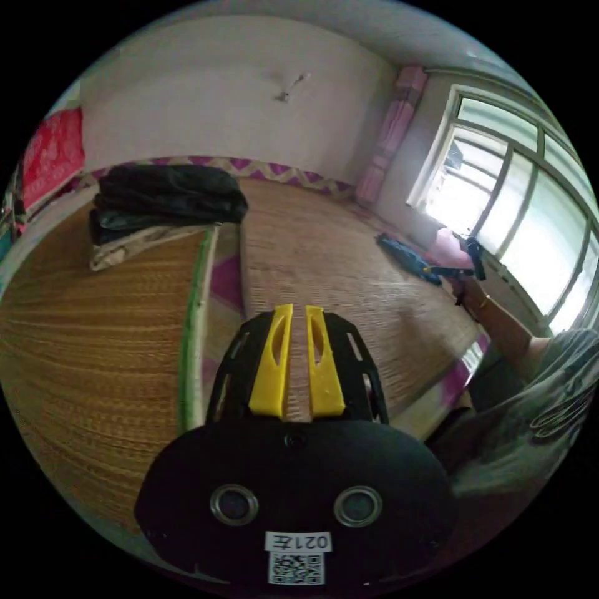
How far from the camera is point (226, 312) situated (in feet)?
1.243

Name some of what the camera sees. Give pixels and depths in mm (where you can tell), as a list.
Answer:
- window (518,212)
- woven mat (349,274): 630 mm
- blue patterned short sleeve (405,254): 913 mm

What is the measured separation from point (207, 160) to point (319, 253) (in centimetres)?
198.1

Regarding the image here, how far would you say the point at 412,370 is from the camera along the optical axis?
398 mm

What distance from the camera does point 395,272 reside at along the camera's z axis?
798mm

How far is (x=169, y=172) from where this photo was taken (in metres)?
0.332

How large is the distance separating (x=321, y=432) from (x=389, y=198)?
2.586 m

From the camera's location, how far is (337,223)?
109.6 cm

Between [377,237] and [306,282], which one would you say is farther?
[377,237]

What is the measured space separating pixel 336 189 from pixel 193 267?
253.0 centimetres

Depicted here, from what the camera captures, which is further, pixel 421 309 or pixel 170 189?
pixel 421 309

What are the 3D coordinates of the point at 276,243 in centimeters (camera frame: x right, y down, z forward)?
(-9.3, -22.7, 62.1)

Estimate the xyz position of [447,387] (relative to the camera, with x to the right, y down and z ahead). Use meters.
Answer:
(0.445, 0.248, 0.394)

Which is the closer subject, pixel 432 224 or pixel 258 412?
pixel 258 412

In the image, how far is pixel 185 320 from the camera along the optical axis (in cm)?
30.1

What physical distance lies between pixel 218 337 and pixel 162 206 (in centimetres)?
44.3

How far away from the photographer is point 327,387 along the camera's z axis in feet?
0.227

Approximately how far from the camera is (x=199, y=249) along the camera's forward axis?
452 mm
